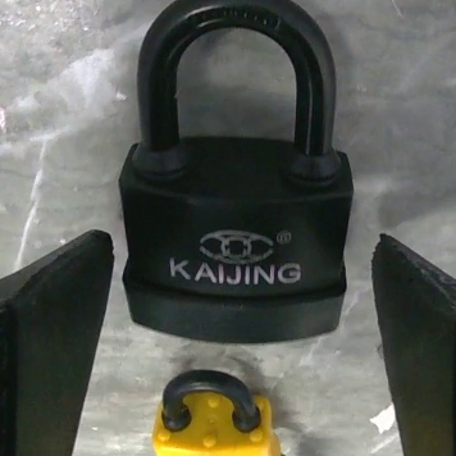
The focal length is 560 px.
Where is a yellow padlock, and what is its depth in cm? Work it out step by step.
Location: (214, 439)
Endpoints: (154, 425), (272, 425)
Size in pixels = 272 - 154 = 118 px
Physical size: about 4.4 cm
Depth = focal length * physical size / size in pixels = 560 * 4.4 / 118 = 20.9 cm
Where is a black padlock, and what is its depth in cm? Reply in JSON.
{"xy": [236, 203], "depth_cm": 11.9}
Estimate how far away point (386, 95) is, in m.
0.129
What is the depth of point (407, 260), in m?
0.117
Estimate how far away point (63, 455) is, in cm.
11.3
